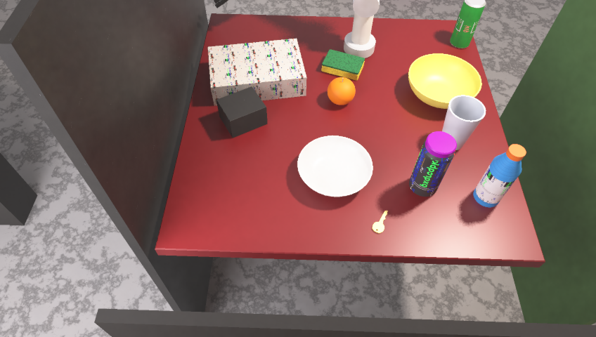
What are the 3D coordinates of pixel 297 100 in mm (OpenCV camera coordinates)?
(-1, -167, 1082)

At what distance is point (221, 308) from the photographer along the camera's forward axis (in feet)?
4.637

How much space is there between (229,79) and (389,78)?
407mm

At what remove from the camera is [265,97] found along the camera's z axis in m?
1.073

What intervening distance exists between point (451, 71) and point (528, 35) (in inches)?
56.81

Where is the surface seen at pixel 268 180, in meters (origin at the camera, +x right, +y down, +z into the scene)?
(-0.063, 0.025, 0.944)

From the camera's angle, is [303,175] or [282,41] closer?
[303,175]

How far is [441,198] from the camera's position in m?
0.922

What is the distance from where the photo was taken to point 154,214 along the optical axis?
35.05 inches

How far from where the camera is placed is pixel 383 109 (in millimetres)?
1069

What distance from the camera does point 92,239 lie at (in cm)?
154.9

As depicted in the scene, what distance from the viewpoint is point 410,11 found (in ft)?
7.718

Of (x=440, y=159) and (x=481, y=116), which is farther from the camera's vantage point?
(x=481, y=116)

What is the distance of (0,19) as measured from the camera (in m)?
2.272

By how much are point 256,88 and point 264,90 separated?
0.023 m

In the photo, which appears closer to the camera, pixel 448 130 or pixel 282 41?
pixel 448 130

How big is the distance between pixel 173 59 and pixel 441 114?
640mm
